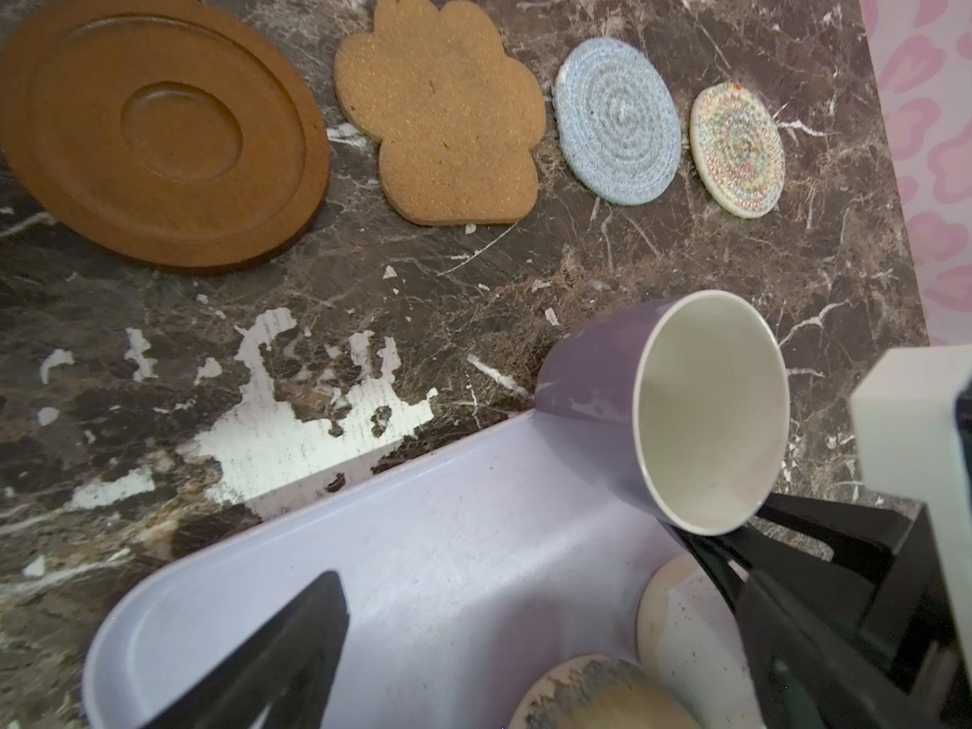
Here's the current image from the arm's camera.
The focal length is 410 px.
[INFO] the grey-blue coaster at (x=613, y=102) sideways correction: 5 centimeters to the right
[INFO] the brown round coaster at (x=158, y=122) sideways correction: 16 centimeters to the left
[INFO] forward reach from the jaw tips to the brown round coaster at (x=158, y=122): 14 centimeters
[INFO] remaining TCP advance to the grey-blue coaster at (x=613, y=102): 26 centimeters
[INFO] Wrist camera up/down from the gripper axis toward the brown round coaster at (x=158, y=122): Up
